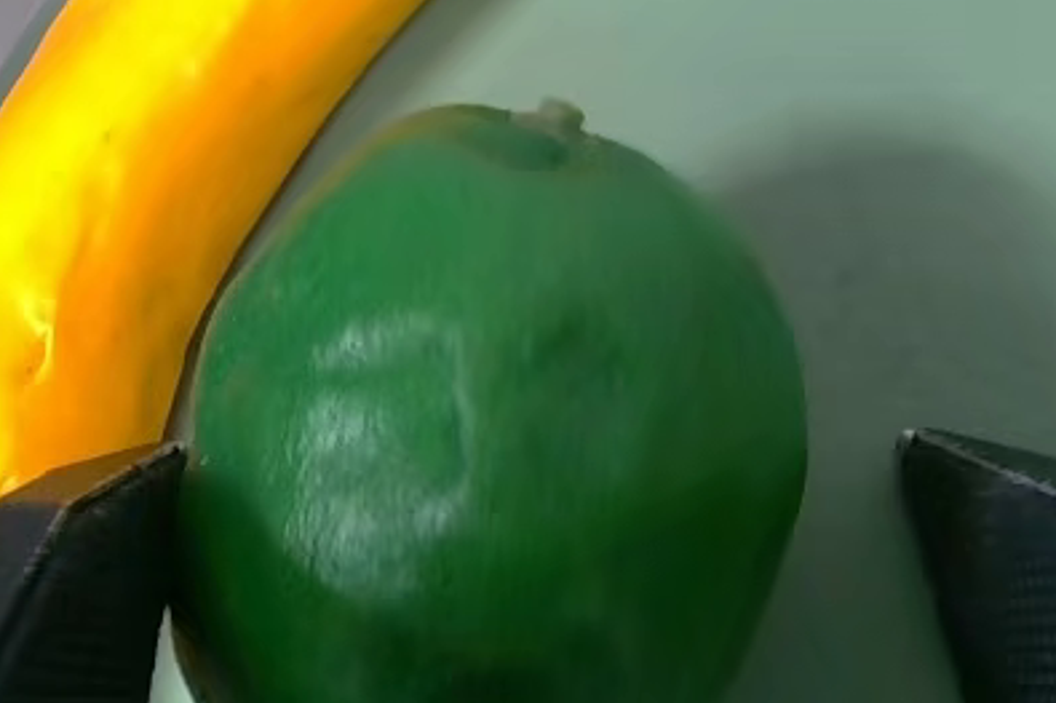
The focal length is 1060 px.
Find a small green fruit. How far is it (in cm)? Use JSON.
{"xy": [493, 495], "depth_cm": 7.1}
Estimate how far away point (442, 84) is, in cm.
14.8
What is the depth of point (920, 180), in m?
0.112
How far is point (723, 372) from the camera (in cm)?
7.7
